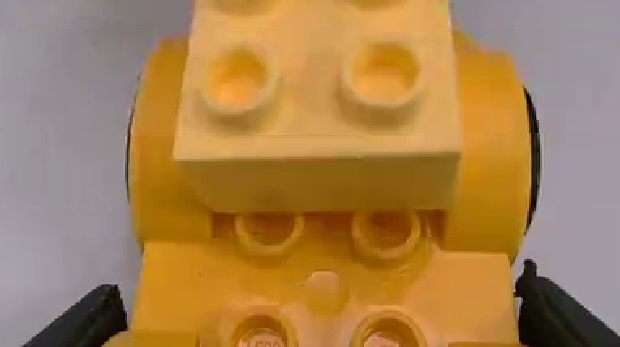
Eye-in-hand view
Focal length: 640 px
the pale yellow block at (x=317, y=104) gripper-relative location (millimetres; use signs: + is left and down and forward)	(+1, -39, -6)
